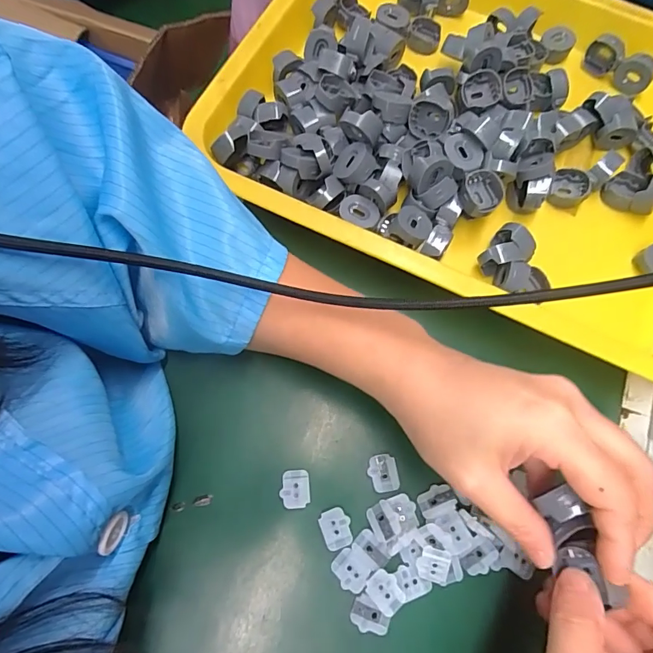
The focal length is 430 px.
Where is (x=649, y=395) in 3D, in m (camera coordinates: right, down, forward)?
(0.214, 0.047, 0.282)

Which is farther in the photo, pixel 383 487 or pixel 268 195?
pixel 268 195

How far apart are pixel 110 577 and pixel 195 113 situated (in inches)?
11.42

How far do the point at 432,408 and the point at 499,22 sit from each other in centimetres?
34.6

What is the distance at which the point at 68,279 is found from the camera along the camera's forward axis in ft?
0.624

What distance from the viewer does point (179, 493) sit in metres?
0.254

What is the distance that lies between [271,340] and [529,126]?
227mm

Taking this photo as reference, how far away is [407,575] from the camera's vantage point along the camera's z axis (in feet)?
0.779

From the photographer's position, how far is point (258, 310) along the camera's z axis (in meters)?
0.232

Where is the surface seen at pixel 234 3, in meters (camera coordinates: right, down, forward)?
(-0.145, -0.508, 0.696)

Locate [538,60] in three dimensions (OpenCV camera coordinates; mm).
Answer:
(172, -215, 356)

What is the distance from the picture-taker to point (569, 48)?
1.207 ft

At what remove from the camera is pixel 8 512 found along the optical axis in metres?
0.160

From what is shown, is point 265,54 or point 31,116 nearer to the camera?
point 31,116

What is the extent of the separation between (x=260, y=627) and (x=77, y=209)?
9.20 inches

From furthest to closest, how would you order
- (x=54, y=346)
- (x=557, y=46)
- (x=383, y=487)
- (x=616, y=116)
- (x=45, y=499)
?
(x=557, y=46) → (x=616, y=116) → (x=383, y=487) → (x=54, y=346) → (x=45, y=499)

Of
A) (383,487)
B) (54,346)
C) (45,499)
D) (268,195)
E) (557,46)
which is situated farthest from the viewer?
(557,46)

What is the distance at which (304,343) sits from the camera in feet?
0.761

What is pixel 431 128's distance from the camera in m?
0.306

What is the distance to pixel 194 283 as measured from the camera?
0.758ft

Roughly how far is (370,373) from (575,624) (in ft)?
0.438

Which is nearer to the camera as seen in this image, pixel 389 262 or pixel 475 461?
pixel 475 461

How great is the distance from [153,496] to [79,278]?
0.118 meters
